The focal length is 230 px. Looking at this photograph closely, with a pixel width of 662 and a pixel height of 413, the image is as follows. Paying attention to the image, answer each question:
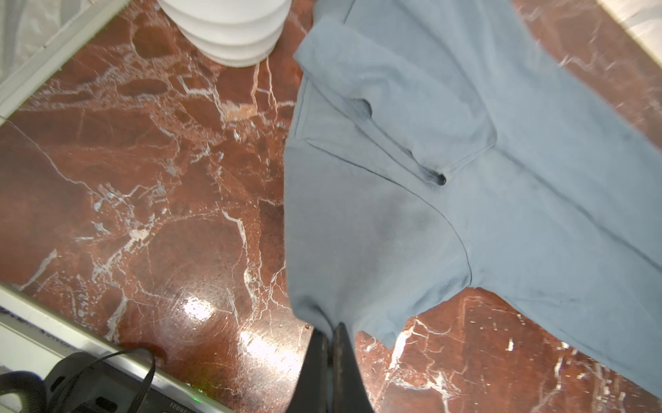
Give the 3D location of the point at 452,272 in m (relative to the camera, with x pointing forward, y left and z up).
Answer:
(0.244, -0.130, -0.066)

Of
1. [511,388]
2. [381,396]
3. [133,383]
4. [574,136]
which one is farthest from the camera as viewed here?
[574,136]

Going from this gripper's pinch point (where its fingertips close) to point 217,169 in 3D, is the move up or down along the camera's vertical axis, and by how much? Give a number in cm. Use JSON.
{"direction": "up", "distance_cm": 8.2}

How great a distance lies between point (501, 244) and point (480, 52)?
212 millimetres

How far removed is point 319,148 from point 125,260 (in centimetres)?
19.1

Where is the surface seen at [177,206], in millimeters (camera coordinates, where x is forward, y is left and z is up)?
(207, 136, -1)

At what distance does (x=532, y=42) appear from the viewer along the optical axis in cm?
30.0

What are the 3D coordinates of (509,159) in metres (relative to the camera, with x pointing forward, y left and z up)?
(0.277, -0.215, 0.052)

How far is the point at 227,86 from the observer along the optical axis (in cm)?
22.8

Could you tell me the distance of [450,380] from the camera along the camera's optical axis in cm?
24.6

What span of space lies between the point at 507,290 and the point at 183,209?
0.35 metres

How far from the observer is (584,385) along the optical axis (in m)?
0.28

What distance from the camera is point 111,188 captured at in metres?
0.20

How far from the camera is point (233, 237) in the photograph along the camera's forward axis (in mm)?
214

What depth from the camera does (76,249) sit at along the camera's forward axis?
18.8cm

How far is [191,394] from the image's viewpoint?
193 millimetres

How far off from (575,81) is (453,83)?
197 millimetres

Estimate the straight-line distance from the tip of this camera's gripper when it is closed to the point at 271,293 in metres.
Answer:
0.14

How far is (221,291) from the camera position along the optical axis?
20.7cm

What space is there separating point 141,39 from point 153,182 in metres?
0.13

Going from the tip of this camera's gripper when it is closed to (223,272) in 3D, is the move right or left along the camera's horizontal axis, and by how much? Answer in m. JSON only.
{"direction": "left", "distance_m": 0.095}

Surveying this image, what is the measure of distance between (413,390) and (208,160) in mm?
294

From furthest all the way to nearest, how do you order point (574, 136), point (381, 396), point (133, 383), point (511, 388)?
1. point (574, 136)
2. point (511, 388)
3. point (381, 396)
4. point (133, 383)

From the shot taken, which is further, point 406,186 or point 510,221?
point 510,221

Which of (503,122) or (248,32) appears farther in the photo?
(503,122)

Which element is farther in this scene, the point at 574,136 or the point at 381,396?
the point at 574,136

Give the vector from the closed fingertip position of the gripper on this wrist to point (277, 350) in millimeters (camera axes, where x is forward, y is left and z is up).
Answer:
(118, 47, -73)
